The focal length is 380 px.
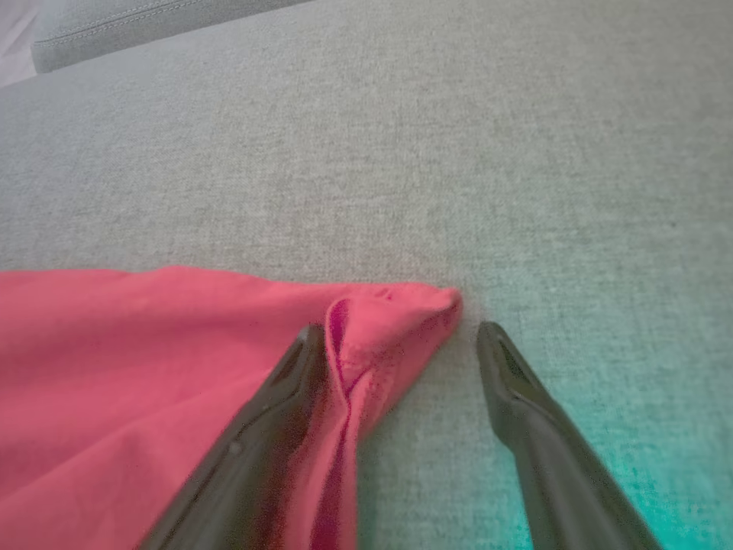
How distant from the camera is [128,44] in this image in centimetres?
41.6

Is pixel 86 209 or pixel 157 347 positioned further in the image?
pixel 86 209

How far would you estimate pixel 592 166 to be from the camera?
11.6cm

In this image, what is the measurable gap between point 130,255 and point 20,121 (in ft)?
0.558

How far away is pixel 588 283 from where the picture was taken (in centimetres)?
9.7

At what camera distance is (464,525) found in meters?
0.078

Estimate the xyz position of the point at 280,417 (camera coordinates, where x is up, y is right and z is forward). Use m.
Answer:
(-0.030, -0.018, 0.077)

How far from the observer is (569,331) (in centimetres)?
9.2

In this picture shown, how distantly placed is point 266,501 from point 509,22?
201 millimetres

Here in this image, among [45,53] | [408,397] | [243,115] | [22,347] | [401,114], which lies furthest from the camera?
[45,53]

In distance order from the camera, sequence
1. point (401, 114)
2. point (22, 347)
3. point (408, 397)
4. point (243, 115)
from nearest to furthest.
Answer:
point (408, 397) → point (22, 347) → point (401, 114) → point (243, 115)

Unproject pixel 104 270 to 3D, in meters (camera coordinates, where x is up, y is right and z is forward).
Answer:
(0.001, -0.090, 0.135)

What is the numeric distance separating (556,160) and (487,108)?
0.035 metres

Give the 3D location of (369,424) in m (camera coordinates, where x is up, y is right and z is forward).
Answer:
(-0.037, 0.001, 0.090)

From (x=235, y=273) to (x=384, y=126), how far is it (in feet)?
0.252

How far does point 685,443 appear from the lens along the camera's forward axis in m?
0.075

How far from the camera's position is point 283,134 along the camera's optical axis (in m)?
0.156

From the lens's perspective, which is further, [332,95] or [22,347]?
[332,95]

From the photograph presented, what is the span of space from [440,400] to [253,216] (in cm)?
8.9

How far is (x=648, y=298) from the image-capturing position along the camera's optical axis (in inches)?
3.60

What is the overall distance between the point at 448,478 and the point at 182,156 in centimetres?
15.7

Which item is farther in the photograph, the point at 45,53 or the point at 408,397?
the point at 45,53

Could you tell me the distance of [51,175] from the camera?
18.3 cm
